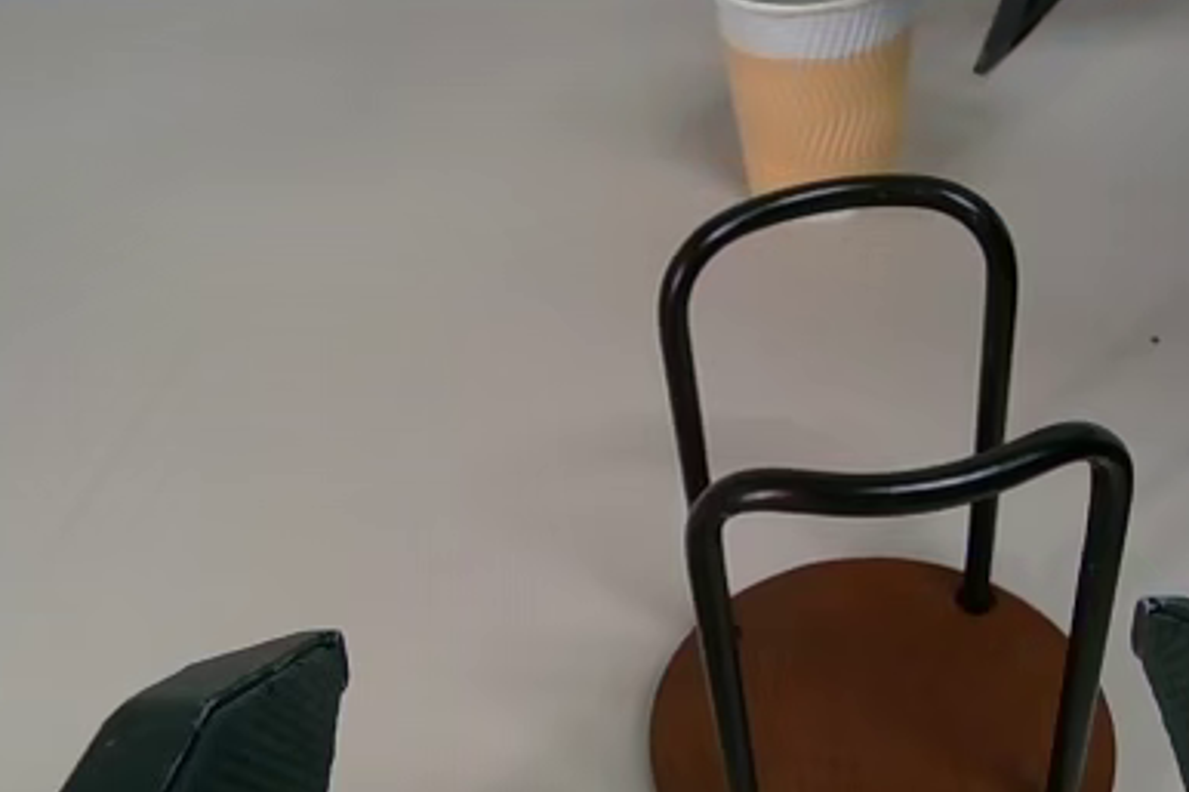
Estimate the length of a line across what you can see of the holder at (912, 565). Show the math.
Physical size ≈ 6.5 cm
Endpoints: (688, 560), (1116, 570)
Size in pixels = sqrt((1116 - 688)^2 + (570 - 560)^2) = 428 px
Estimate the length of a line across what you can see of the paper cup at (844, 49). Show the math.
Physical size ≈ 5.8 cm
Endpoints: (729, 69), (911, 39)
Size in pixels = sqrt((911 - 729)^2 + (69 - 39)^2) = 184 px
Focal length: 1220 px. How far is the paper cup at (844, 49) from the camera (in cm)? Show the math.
Distance from the camera = focal length * physical size / size in pixels = 1220 * 5.8 / 184 = 38.5 cm
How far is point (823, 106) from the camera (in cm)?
38.8
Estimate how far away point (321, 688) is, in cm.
9.8
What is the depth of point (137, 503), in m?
0.356
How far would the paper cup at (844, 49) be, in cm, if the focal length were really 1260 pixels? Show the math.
Distance from the camera = focal length * physical size / size in pixels = 1260 * 5.8 / 184 = 39.7 cm
